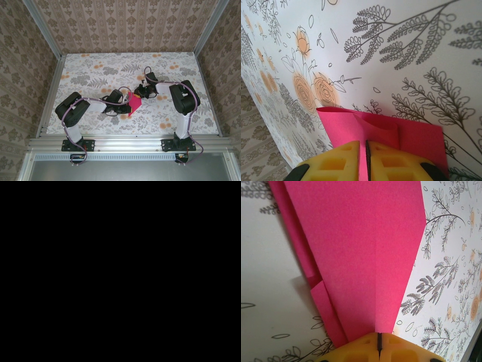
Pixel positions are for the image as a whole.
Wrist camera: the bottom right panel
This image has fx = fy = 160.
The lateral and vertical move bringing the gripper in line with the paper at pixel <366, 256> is 6 millimetres to the left and 48 millimetres up.
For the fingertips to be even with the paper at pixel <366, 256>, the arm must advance 8 millimetres.
